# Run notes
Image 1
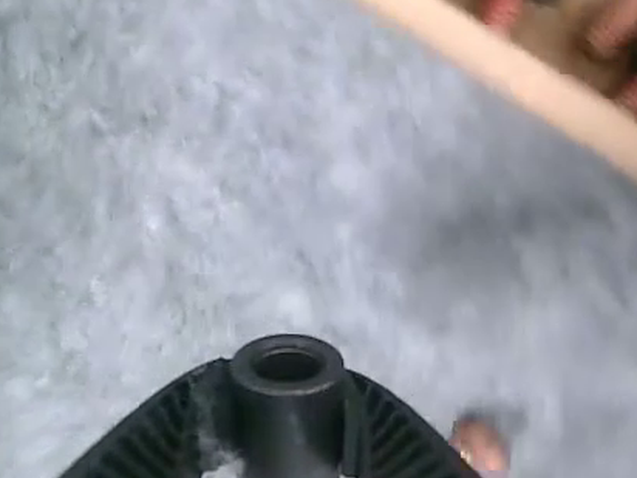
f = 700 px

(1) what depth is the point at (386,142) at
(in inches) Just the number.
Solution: 6.8
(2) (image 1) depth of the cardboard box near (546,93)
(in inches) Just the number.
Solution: 4.2
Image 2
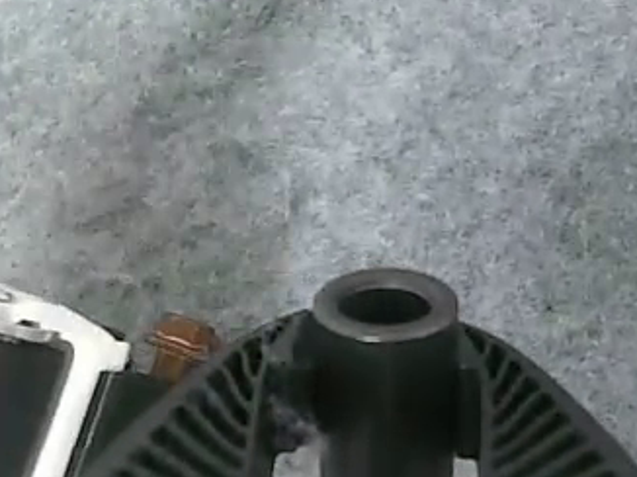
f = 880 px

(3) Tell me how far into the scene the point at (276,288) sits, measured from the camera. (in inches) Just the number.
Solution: 10.1
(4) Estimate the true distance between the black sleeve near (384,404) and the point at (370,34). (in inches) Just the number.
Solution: 7.0
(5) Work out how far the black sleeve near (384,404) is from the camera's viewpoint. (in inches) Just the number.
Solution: 4.5
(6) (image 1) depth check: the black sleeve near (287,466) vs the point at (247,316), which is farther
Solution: point at (247,316)
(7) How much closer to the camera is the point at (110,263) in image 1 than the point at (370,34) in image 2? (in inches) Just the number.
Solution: 3.6
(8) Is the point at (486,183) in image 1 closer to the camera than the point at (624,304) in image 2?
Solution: Yes
